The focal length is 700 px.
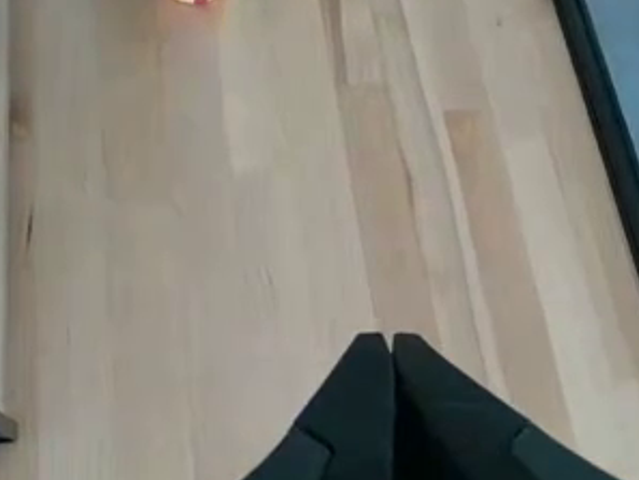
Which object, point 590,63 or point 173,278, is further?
point 590,63

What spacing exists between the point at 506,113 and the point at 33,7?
0.405 m

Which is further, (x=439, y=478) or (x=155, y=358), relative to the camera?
(x=155, y=358)

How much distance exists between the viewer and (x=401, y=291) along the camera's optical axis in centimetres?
53.2

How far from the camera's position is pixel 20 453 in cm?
42.5

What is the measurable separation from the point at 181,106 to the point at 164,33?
7.0 centimetres

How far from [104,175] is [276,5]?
219 millimetres

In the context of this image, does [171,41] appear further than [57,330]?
Yes

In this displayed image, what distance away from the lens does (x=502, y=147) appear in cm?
60.9

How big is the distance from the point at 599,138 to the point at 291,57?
289 millimetres

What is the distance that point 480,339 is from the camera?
534 millimetres

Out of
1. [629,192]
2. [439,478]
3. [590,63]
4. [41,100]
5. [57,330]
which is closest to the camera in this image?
[439,478]

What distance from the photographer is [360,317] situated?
516mm

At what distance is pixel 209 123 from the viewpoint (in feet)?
1.789

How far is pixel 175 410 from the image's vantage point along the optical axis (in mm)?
458

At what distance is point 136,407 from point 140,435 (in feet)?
0.060

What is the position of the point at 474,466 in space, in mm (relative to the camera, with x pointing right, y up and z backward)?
(15, -21, -66)

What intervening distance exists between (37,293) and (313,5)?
0.339 meters

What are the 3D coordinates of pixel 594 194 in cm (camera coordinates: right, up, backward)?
(24.0, 3.9, -61.4)

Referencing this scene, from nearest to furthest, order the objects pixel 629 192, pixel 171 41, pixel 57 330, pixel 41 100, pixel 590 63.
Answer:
pixel 57 330 < pixel 41 100 < pixel 171 41 < pixel 629 192 < pixel 590 63

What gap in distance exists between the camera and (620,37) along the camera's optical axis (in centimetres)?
193.8

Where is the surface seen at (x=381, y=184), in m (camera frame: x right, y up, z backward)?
(0.050, 0.045, -0.564)

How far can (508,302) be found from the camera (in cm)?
55.2
